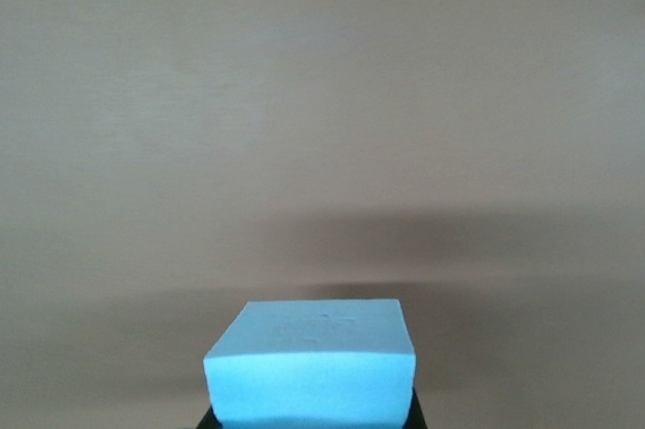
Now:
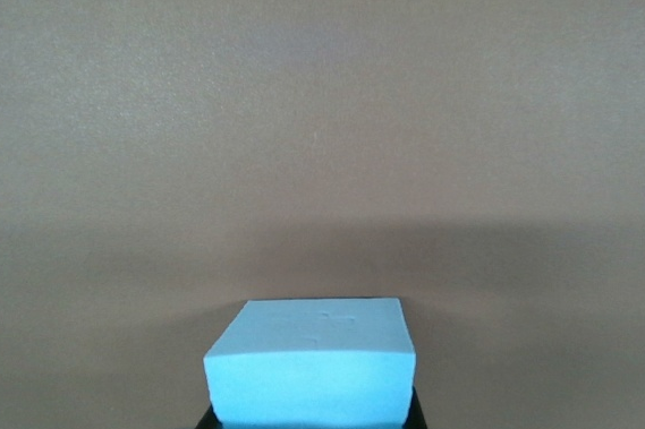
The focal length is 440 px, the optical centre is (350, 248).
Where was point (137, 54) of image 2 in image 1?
out of view
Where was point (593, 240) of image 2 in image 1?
out of view
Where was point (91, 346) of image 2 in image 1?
[603, 347]
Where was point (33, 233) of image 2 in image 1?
[581, 274]
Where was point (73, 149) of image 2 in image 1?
[615, 220]
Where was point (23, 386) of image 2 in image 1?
[555, 374]
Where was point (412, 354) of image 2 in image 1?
moved
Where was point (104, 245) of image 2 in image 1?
[624, 280]
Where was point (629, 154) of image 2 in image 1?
out of view
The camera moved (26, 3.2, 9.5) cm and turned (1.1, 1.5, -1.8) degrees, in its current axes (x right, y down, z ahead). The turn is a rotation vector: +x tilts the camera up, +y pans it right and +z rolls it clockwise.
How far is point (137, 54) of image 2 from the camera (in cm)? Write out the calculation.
Same point in image 1: out of view, so can't triangulate
Depth ≈ 16.5 cm
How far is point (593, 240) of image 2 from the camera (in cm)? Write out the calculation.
Same point in image 1: out of view, so can't triangulate
Depth ≈ 18.9 cm
